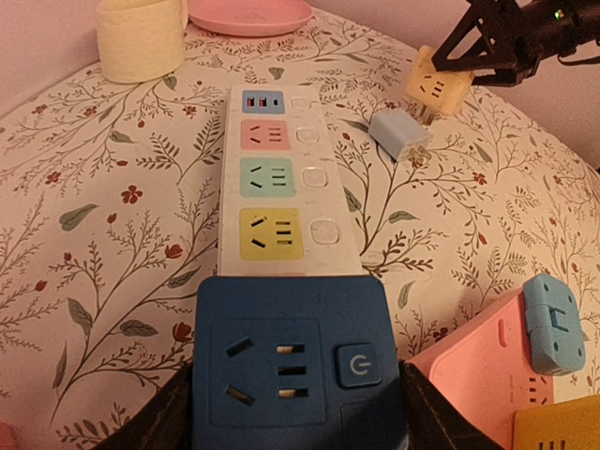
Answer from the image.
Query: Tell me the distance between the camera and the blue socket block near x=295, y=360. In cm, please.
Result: 8.1 centimetres.
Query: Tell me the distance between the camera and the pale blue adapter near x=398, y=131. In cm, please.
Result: 26.0 centimetres.
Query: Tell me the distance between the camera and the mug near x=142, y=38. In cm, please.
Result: 25.4 centimetres.
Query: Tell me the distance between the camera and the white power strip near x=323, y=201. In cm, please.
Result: 19.5 centimetres.
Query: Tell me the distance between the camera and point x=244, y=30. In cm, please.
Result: 36.2 centimetres.
